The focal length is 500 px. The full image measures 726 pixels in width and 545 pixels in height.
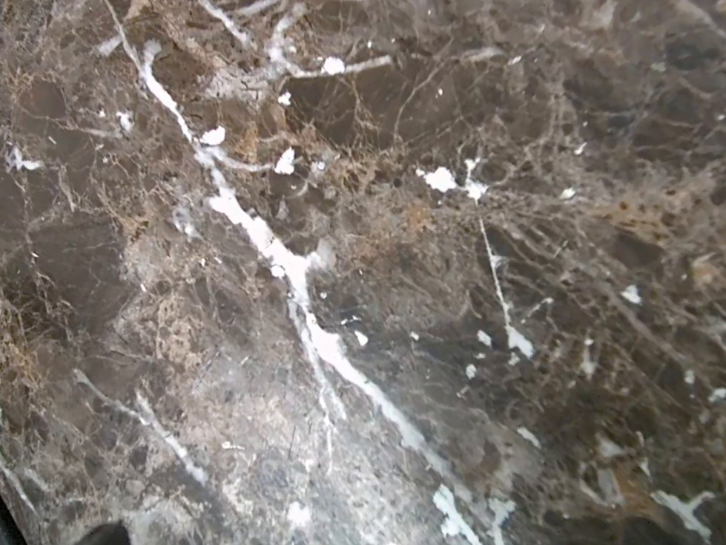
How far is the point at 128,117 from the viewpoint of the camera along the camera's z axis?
0.763 ft

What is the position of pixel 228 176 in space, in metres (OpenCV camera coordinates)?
(-0.055, -0.037, 0.204)

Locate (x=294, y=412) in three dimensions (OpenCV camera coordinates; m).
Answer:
(-0.024, 0.046, 0.178)

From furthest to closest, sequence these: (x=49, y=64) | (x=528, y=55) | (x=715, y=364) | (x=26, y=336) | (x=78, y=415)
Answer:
(x=49, y=64)
(x=26, y=336)
(x=78, y=415)
(x=528, y=55)
(x=715, y=364)

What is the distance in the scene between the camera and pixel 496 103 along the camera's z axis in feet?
0.540

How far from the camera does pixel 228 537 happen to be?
0.593 ft

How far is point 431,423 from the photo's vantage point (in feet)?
0.519

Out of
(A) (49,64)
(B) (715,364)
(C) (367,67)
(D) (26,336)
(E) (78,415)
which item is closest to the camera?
(B) (715,364)

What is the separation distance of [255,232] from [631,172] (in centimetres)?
13.2

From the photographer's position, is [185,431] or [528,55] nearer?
[528,55]

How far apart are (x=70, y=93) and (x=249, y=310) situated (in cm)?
15.5

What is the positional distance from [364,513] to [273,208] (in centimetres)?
10.7

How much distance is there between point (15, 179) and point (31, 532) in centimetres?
15.8

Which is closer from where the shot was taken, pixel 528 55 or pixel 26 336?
pixel 528 55

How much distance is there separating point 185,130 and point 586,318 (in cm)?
17.5

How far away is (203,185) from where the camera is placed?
209 mm

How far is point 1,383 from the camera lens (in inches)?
9.45

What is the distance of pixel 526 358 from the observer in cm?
15.0

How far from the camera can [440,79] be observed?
0.570 ft

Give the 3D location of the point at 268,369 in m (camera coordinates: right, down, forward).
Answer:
(-0.035, 0.033, 0.184)

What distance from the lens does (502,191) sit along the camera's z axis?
16.0 cm

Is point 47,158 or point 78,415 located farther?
point 47,158
